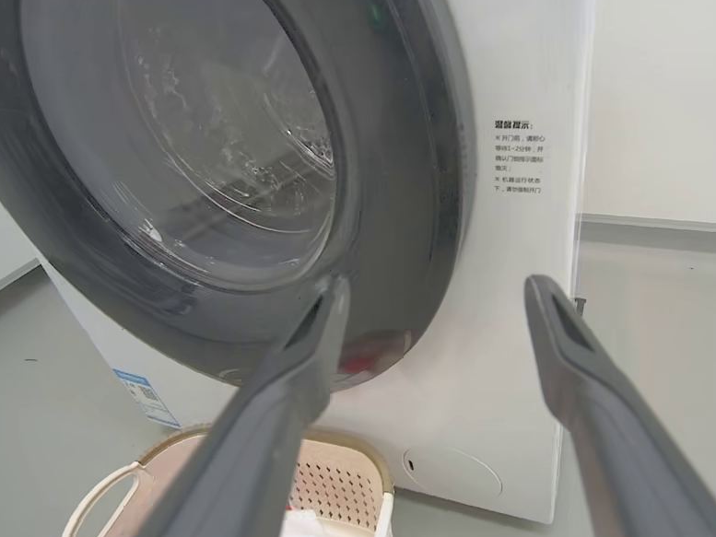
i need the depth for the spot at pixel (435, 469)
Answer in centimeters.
about 47 centimeters
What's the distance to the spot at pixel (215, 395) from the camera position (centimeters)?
about 56 centimeters
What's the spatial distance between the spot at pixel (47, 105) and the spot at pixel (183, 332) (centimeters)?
about 22 centimeters
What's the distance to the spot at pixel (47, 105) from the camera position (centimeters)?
about 40 centimeters
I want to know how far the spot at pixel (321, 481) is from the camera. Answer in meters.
about 0.50 meters
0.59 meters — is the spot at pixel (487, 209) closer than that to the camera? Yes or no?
yes
